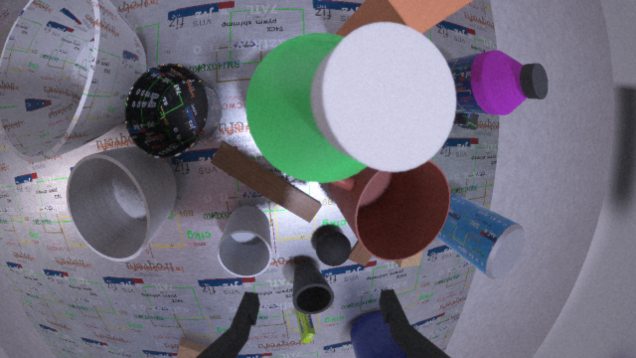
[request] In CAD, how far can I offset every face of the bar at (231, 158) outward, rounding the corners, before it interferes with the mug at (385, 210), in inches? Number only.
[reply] 0.5
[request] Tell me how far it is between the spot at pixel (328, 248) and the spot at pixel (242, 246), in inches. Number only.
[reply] 3.7
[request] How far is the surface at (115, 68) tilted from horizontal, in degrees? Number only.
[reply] 86
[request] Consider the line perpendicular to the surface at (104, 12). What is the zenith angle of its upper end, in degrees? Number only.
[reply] 89
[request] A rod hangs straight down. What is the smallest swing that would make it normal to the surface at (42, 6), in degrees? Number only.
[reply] 88
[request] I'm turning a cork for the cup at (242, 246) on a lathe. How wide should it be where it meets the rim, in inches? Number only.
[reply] 1.8
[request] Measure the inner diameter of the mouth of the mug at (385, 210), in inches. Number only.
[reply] 3.3
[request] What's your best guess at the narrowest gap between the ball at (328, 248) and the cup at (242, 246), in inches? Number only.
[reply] 2.0
